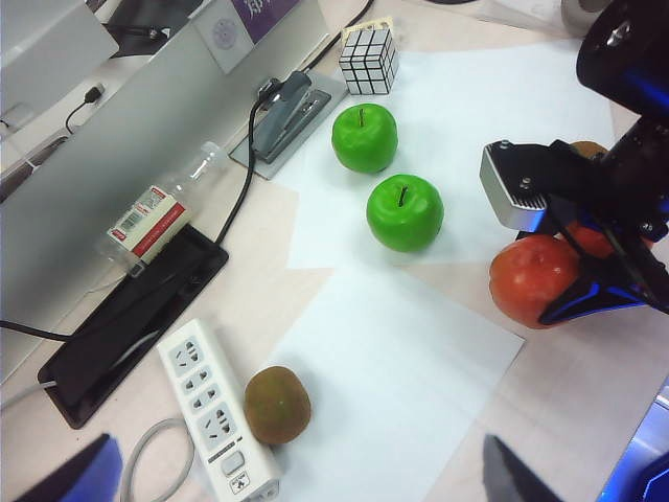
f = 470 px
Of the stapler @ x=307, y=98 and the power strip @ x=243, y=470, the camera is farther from the stapler.
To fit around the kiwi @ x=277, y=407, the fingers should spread 5.9 centimeters.
